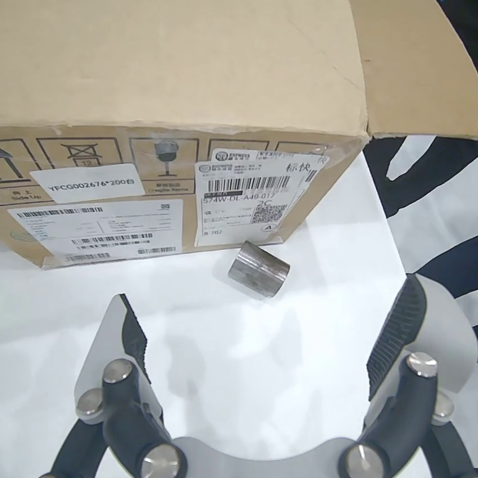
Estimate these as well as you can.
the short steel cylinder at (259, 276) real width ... 0.048 m.
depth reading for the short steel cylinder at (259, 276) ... 0.251 m.
